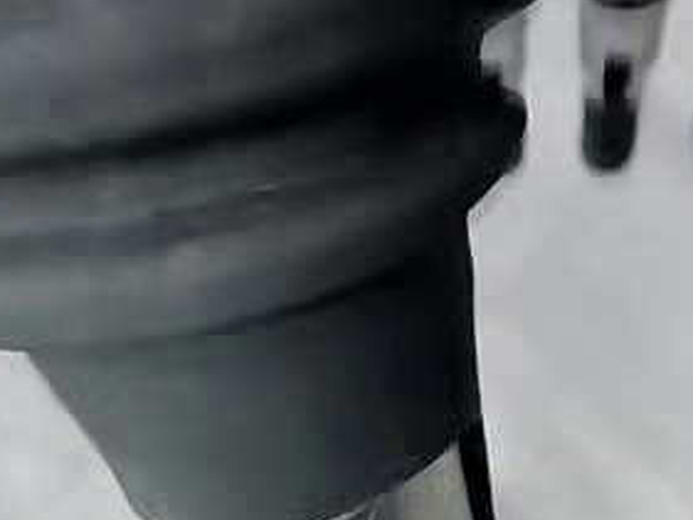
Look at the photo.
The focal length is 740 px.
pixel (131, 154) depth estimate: 2.7 inches.
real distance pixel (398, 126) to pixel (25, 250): 1.4 inches.
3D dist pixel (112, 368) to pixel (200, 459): 0.5 inches.
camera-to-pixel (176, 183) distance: 2.8 inches.
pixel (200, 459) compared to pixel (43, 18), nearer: Pixel (43, 18).
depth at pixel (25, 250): 2.9 inches.
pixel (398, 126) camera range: 2.8 inches.
